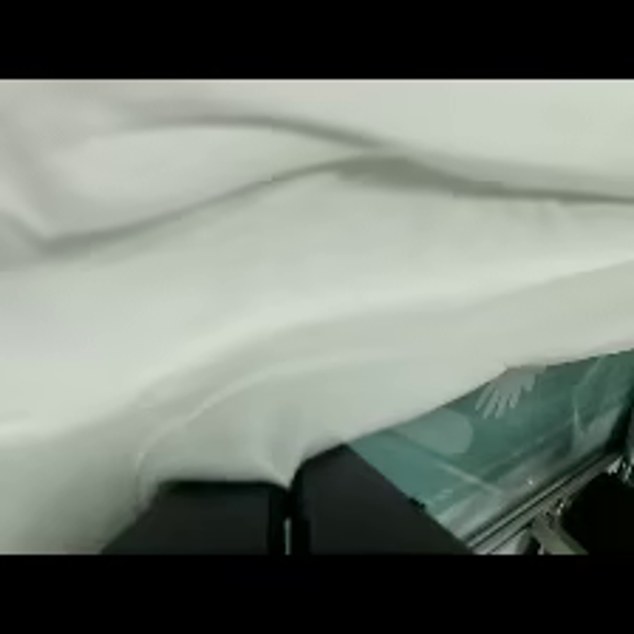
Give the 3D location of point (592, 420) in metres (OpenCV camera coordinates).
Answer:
(0.291, 0.090, 0.665)

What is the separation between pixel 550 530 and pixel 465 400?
29.5 cm

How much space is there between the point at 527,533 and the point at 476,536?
4.72 inches

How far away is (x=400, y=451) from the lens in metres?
0.43

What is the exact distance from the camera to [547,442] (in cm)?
60.7

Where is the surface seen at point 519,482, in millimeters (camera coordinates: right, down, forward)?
(197, 136, 599)

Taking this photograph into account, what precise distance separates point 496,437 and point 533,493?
5.80 inches

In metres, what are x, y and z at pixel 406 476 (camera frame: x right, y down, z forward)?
(0.073, 0.098, 0.447)

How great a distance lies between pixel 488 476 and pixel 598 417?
0.636 feet

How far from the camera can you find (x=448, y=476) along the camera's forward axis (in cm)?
49.3

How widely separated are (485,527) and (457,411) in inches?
7.02

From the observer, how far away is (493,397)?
493 millimetres

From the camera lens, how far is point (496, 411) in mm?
507

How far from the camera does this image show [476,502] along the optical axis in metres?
0.55

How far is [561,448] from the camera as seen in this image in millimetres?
639

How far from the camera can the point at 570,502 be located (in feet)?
2.32

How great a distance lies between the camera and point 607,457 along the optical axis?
2.445ft
